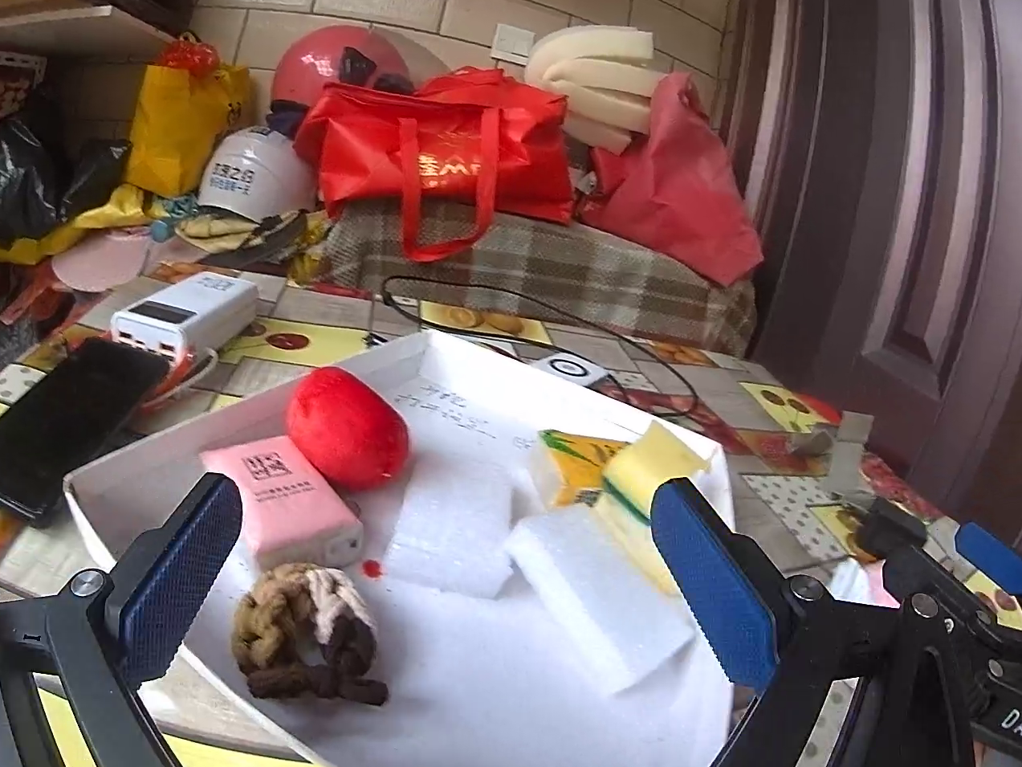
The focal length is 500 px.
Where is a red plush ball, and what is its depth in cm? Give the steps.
Pixel: (342, 425)
Edges: (298, 382), (392, 476)
Span in the image = √((392 − 298)² + (476 − 382)²) = 133 px
Physical span ≈ 6.2 cm
Distance = focal length × physical span ÷ span in the image = 500 × 6.2 ÷ 133 = 23.3 cm
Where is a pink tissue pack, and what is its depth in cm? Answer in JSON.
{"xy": [293, 516], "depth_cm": 18.2}
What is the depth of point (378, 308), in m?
0.547
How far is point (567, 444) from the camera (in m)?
0.284
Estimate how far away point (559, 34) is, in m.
0.690
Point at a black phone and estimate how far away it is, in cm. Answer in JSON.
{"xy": [57, 429], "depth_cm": 19.8}
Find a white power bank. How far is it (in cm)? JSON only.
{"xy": [200, 312], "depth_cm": 33.9}
